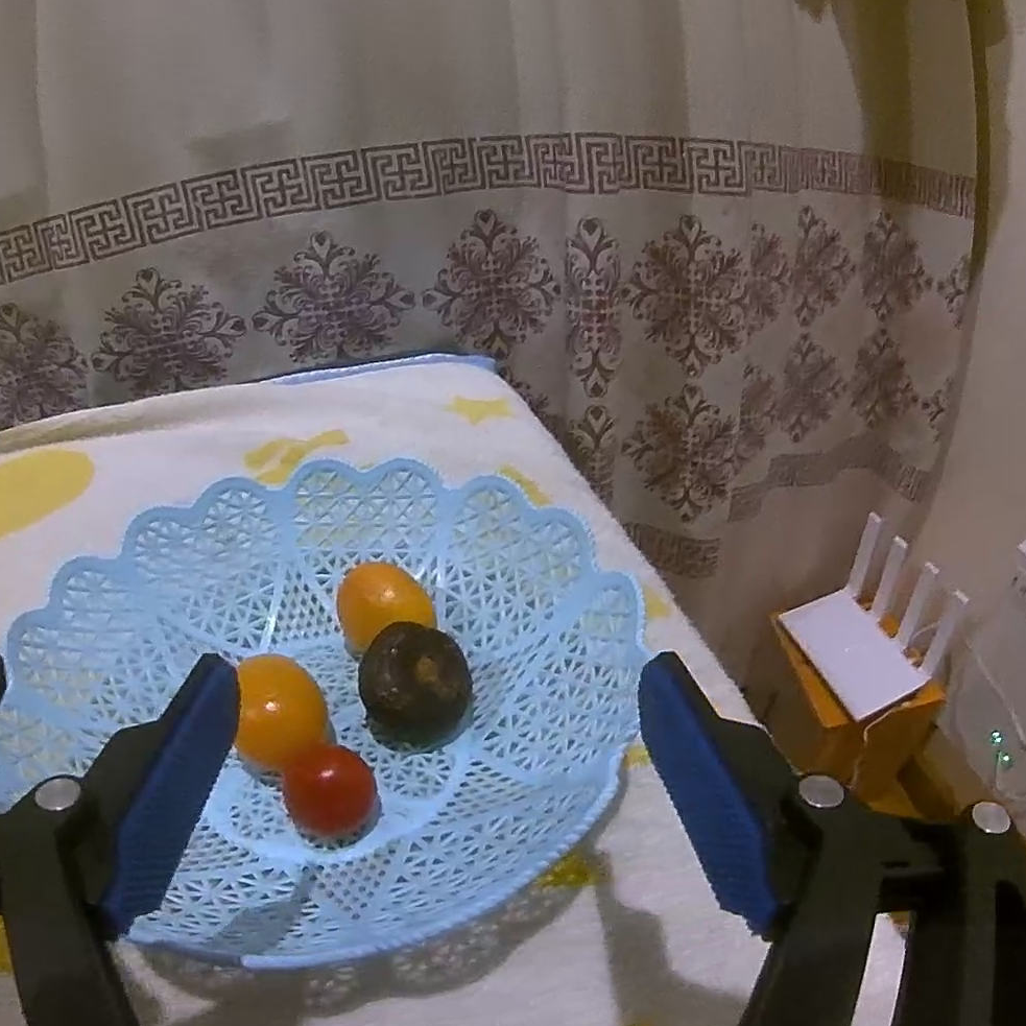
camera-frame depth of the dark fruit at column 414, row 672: 21 cm
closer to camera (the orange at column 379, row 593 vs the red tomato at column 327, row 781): The red tomato
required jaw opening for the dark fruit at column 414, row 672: 4 cm
